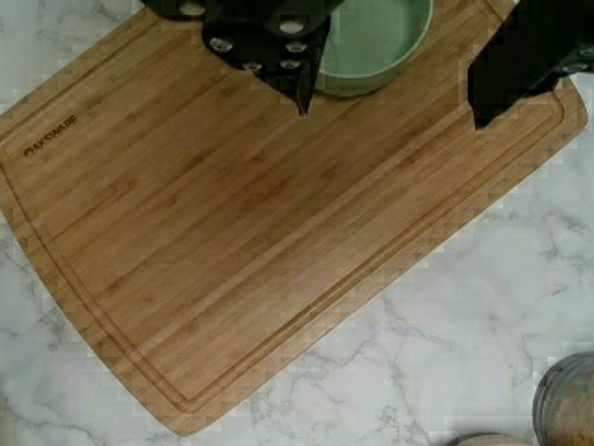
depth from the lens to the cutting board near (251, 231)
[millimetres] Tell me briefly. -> The cutting board near (251, 231) sits about 444 mm away.
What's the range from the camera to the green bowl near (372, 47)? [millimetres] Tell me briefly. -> 458 mm, roughly.
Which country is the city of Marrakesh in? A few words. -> It is in Morocco.
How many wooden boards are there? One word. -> One
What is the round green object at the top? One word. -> Bowl
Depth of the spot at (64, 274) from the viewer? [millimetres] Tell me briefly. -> Around 441 mm.
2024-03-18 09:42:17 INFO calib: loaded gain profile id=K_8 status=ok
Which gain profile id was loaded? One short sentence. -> The loaded gain profile id was K_8.
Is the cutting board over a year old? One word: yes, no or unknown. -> Unknown
